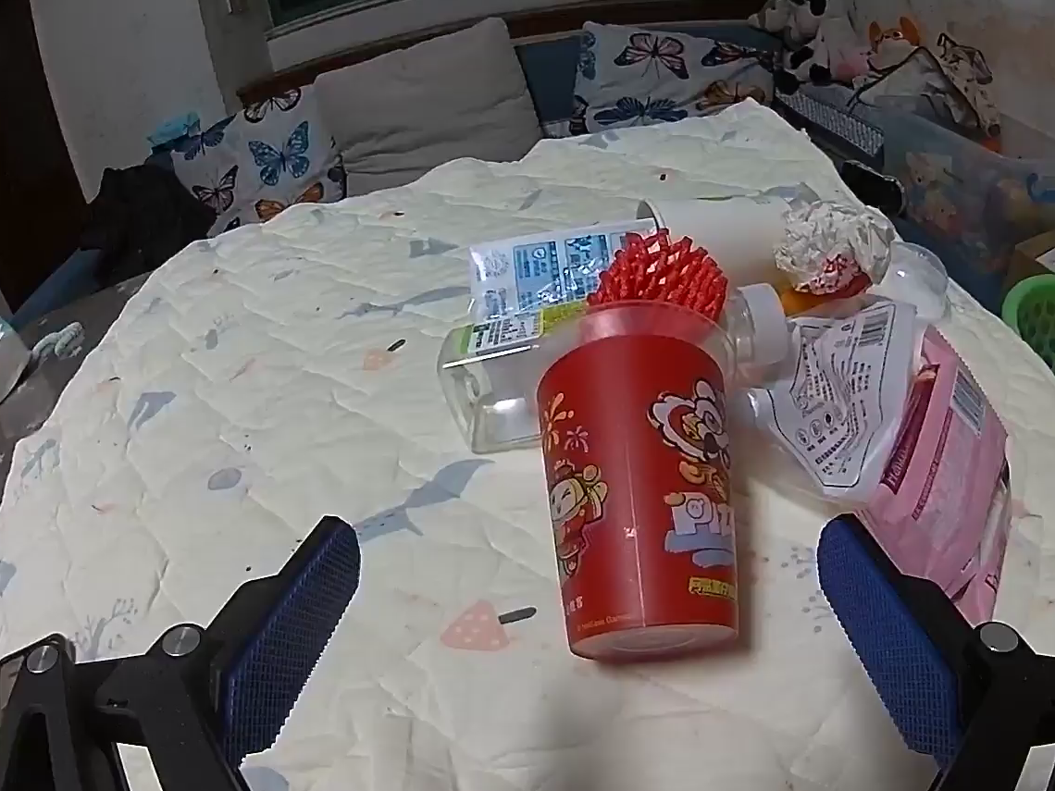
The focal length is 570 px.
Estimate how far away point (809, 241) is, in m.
0.270
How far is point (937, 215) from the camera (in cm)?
96.1
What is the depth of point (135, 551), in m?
0.240
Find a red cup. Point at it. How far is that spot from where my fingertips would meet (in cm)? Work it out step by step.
Where the fingertips would meet: at (583, 509), depth: about 13.1 cm
Red cup: at (634, 443), depth: about 18.2 cm
Ahead = object depth - fingertip depth = 18.2 - 13.1 = 5.1 cm
Right of the fingertips: about 1.6 cm
Down from the fingertips: about -0.8 cm
Distance = sqrt(ahead^2 + right^2 + down^2) = sqrt(5.1^2 + 1.6^2 + (-0.8)^2) = 5.4 cm
